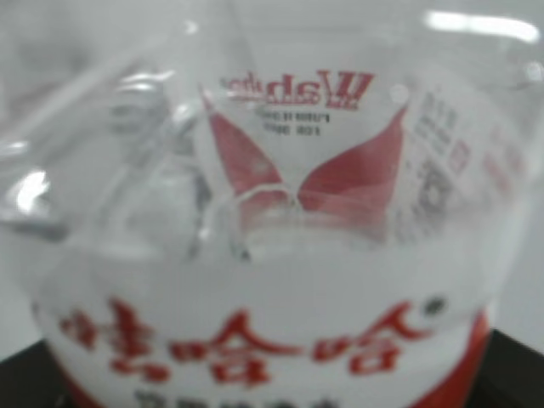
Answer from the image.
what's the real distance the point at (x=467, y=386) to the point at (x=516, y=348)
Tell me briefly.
1.7 cm or so.
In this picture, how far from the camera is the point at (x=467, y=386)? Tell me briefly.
5.9 cm or so.
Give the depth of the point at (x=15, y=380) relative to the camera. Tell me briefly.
Around 6.3 cm.
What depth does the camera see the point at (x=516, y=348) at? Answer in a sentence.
It's roughly 7.0 cm from the lens.
